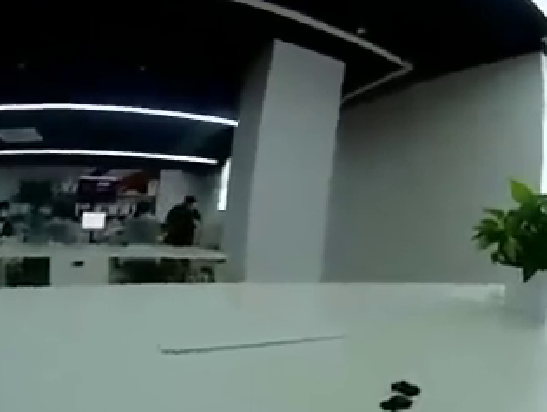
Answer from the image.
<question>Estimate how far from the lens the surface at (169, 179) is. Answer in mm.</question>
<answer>5219 millimeters</answer>
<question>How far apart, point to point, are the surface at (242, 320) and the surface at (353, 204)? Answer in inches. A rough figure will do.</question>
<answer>139 inches</answer>
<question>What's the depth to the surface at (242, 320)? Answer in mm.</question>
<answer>616 millimeters</answer>
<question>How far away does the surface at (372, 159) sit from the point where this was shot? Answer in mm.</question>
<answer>3845 millimeters</answer>
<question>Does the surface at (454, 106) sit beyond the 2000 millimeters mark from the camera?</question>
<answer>yes</answer>
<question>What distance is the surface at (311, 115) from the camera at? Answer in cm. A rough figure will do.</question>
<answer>321 centimeters</answer>
